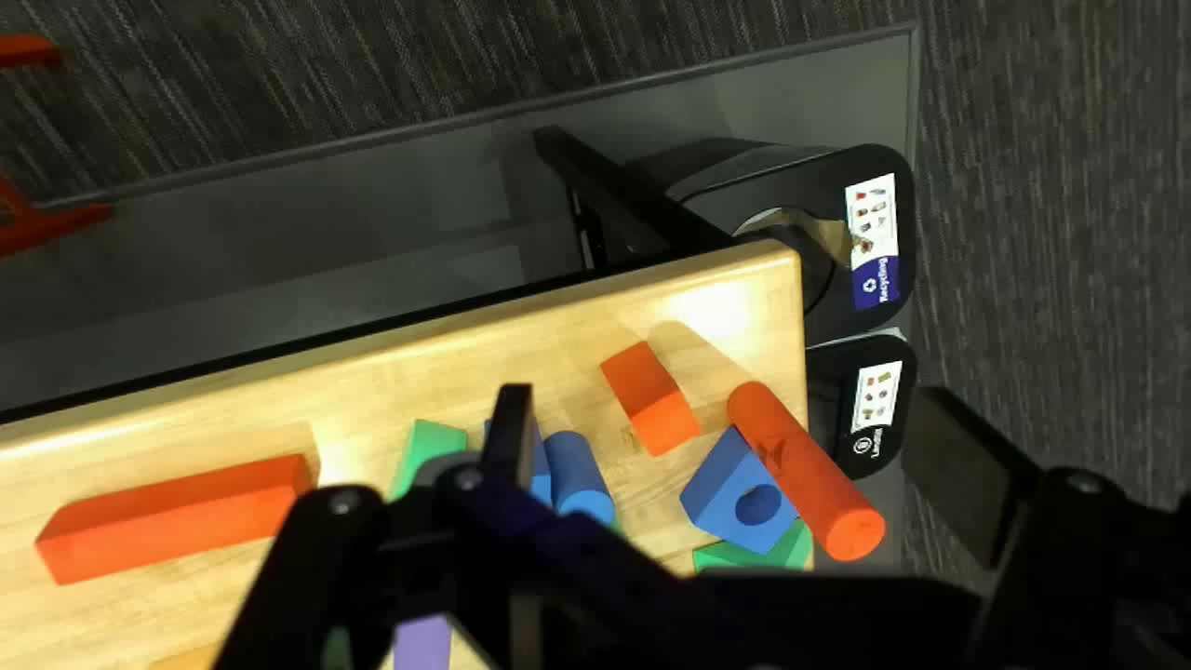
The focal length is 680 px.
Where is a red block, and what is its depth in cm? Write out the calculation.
Location: (130, 529)
Edges: (166, 482), (183, 554)
Size in the image = √((183 − 166)² + (554 − 482)²) = 74 px
Physical size ≈ 4.8 cm
Depth = focal length × physical size ÷ size in the image = 680 × 4.8 ÷ 74 = 44.1 cm
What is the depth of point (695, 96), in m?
1.40
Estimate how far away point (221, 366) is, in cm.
47.4
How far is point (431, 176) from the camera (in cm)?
133.9
